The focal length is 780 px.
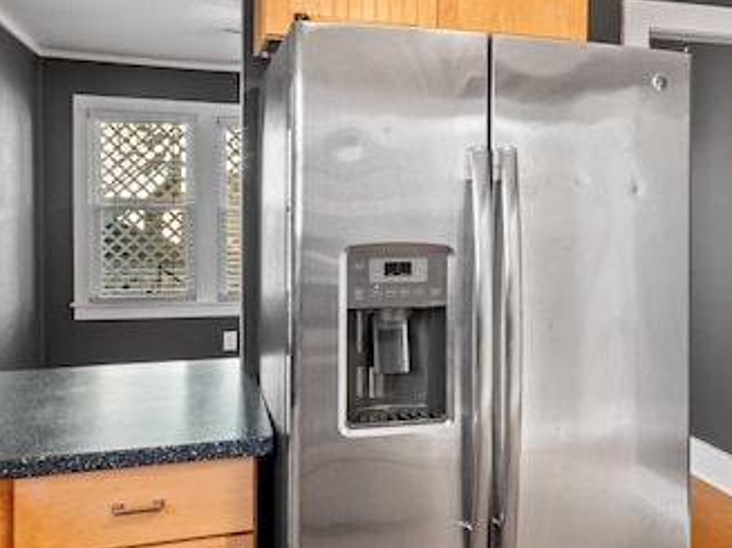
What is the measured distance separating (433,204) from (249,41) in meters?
0.96

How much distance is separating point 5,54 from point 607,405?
394 centimetres

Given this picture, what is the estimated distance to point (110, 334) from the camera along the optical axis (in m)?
5.49

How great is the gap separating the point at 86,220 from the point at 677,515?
4.50 metres

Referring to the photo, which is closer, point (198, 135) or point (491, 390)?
point (491, 390)

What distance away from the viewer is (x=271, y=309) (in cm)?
187

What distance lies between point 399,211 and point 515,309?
0.32m

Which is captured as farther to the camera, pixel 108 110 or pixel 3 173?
pixel 108 110

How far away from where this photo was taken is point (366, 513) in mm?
1622

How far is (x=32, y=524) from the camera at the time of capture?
1659mm

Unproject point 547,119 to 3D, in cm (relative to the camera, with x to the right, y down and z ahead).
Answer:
(39, -33, 161)

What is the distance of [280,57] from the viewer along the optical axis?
1734 millimetres

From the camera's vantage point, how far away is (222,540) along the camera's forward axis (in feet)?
5.74

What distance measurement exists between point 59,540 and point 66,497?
0.28 ft

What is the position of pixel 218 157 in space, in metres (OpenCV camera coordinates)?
(-1.01, -0.82, 5.52)

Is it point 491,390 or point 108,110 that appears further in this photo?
point 108,110

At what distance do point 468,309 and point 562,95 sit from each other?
0.51 m

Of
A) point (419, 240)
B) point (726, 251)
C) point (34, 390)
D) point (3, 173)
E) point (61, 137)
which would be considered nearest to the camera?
point (419, 240)

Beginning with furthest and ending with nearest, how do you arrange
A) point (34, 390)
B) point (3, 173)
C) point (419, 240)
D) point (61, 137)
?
point (61, 137) → point (3, 173) → point (34, 390) → point (419, 240)

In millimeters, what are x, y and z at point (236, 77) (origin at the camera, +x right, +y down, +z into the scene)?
(-894, -1387, 5499)

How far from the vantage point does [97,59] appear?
526 cm

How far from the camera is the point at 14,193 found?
4719 millimetres

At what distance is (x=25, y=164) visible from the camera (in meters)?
4.98
